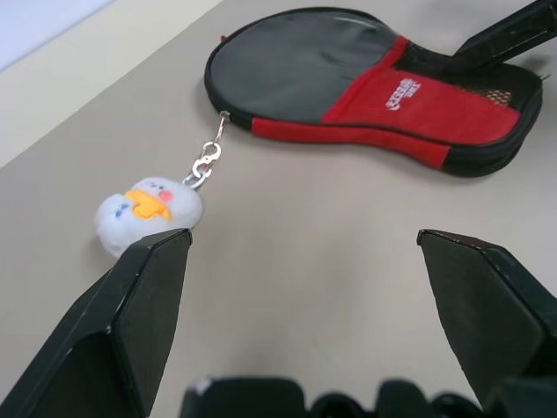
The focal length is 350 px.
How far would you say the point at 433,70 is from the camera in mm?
291

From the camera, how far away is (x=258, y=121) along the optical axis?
0.916 ft

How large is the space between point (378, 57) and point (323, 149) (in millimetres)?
111

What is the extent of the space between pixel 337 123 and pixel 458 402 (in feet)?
0.747

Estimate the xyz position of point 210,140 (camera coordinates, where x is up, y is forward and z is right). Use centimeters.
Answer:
(5.9, 30.0, -5.9)

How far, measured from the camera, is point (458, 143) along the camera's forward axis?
0.232 m

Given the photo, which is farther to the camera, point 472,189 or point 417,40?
point 417,40

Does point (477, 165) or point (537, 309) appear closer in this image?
point (537, 309)

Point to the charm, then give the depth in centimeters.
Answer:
[150,210], 21.0 centimeters

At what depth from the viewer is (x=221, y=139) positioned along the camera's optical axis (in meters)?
0.298

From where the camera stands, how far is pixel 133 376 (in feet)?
0.204

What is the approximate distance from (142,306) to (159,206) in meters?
0.156

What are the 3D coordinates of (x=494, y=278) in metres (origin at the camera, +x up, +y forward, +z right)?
(-0.014, 0.069, 0.044)

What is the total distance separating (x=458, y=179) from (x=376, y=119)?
0.073 meters

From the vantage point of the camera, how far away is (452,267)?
3.37 inches

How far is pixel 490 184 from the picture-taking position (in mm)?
232

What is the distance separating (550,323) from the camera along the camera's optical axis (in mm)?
58

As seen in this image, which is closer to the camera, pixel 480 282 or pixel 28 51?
pixel 480 282
